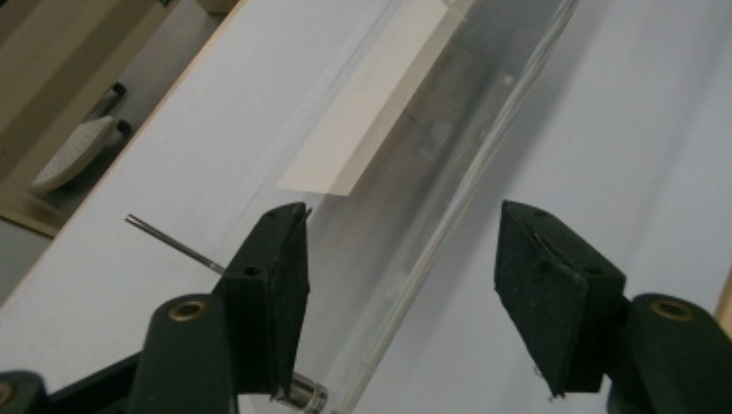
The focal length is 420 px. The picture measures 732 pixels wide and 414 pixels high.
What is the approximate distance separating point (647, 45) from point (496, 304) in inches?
6.93

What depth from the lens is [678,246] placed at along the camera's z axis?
19.0 centimetres

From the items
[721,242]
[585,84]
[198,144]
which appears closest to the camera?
[721,242]

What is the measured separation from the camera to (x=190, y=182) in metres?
0.37

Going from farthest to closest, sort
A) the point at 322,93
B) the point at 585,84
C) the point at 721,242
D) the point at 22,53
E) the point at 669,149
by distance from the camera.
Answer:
the point at 22,53 → the point at 322,93 → the point at 585,84 → the point at 669,149 → the point at 721,242

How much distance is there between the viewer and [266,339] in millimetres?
71

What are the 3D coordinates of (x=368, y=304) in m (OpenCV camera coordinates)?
(0.002, 0.056, 0.241)

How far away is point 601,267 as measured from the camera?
70mm

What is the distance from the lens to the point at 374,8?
379 mm

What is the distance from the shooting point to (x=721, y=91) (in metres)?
0.22

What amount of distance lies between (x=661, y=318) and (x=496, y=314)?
0.496 ft

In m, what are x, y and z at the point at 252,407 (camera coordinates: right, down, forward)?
(-0.066, 0.116, 0.240)

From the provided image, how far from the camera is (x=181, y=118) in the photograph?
433 mm

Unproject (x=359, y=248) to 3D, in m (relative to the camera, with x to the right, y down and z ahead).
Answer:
(-0.004, 0.026, 0.263)

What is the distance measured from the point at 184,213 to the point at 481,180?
0.812ft

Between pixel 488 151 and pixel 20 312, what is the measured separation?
0.45m

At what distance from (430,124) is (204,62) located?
1.020 feet

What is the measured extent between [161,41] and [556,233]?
239.7 cm

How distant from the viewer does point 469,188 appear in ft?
0.81

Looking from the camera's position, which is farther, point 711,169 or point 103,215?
point 103,215

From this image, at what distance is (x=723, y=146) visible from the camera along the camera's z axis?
20.3cm

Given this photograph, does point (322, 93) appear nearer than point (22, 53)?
Yes

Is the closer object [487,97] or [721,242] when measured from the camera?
[721,242]
